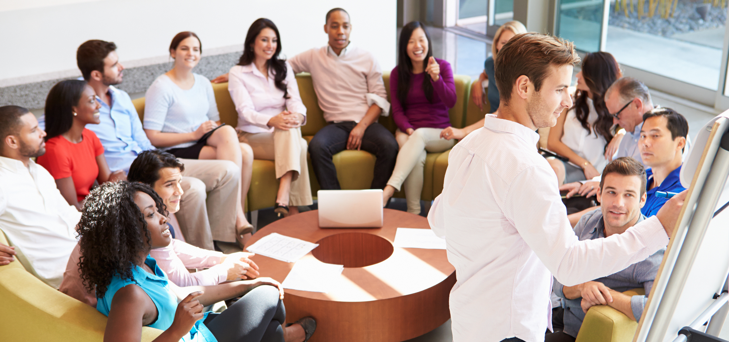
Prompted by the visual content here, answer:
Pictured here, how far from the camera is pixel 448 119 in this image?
393 cm

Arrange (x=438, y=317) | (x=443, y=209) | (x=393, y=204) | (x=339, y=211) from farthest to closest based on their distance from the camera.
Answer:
(x=393, y=204) > (x=339, y=211) > (x=438, y=317) > (x=443, y=209)

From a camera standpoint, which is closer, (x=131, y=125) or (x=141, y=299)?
(x=141, y=299)

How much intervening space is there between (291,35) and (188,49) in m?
1.82

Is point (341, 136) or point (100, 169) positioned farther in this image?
point (341, 136)

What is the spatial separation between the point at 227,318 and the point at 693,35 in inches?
265

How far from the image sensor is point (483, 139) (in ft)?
4.46

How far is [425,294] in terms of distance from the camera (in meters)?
2.27

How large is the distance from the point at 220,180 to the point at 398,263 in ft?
4.43

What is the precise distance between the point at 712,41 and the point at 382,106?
15.0 ft

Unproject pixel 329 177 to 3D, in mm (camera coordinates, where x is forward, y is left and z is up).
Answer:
(3664, 234, -44)

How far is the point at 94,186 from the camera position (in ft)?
9.70

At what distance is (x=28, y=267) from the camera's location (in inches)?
90.0

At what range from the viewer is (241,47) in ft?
16.3

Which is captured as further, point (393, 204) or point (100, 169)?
point (393, 204)

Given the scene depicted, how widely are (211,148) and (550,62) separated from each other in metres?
2.69

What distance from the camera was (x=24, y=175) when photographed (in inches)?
95.7

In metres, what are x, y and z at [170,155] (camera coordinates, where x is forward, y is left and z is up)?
(2.61, 0.91, 0.08)

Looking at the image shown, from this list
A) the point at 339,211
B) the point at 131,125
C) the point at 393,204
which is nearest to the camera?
the point at 339,211

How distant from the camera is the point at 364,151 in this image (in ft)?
12.5

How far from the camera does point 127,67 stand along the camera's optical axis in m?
4.43

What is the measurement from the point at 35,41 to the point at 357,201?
2.86m

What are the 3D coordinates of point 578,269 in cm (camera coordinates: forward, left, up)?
(118, -46, -21)
